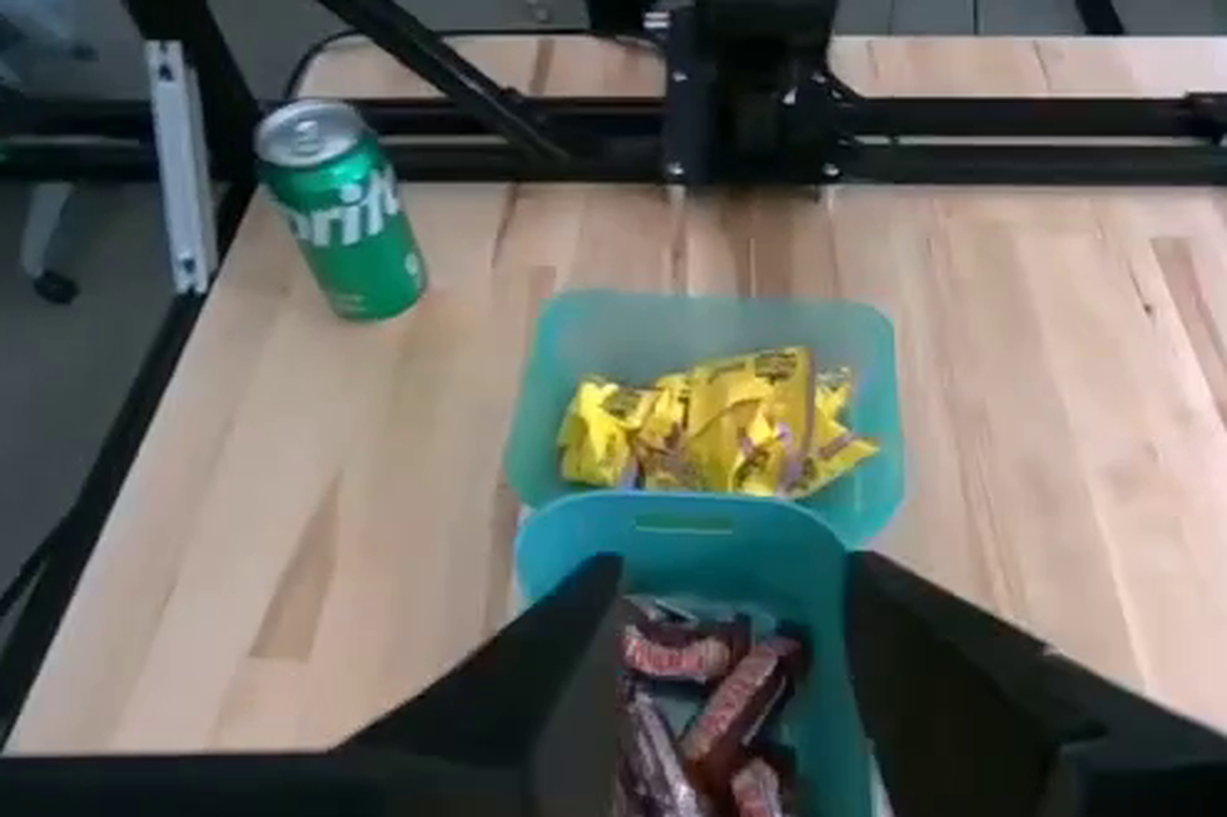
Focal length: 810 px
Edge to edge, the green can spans 6.1 centimeters.
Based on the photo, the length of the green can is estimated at 12.7 centimeters.
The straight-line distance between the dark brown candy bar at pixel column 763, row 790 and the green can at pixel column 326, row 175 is 36.9 centimeters.
